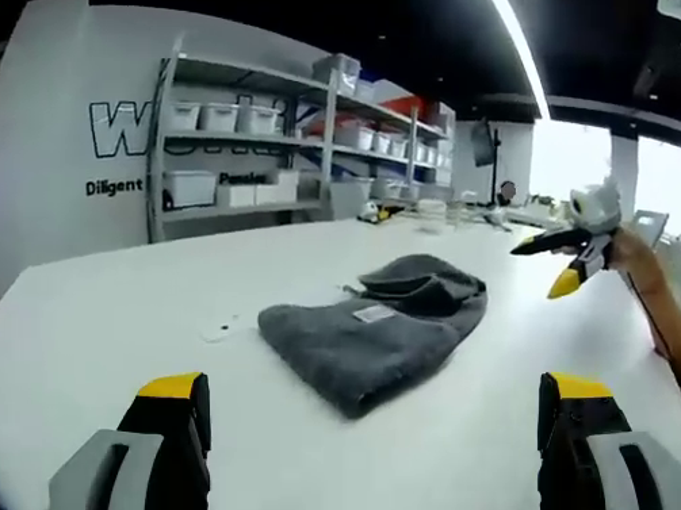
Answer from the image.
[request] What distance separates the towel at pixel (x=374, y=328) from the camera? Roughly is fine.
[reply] About 0.33 m from the camera.
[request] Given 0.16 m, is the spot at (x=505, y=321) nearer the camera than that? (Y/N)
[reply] N.
